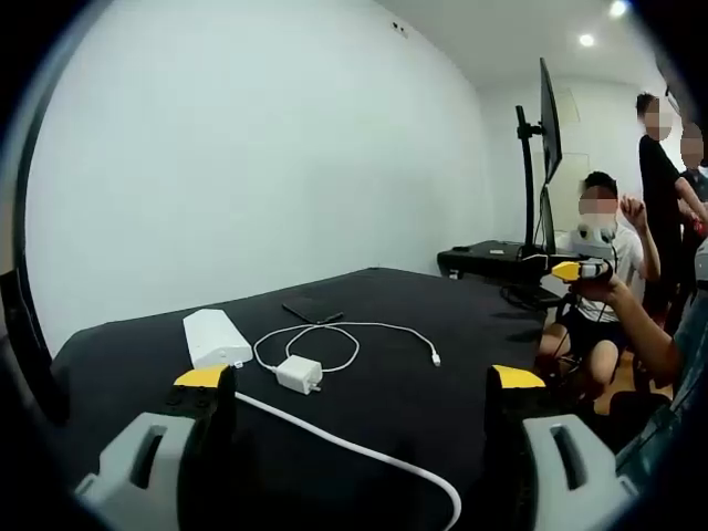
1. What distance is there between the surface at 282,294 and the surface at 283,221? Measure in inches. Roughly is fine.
9 in
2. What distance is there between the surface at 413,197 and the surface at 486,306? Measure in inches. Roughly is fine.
31 in
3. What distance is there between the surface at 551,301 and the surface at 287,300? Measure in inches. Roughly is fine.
27 in
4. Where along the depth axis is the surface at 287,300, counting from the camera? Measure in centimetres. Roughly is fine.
60 cm
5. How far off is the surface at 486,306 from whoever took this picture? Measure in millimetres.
509 mm
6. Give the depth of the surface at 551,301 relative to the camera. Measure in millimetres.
426 mm
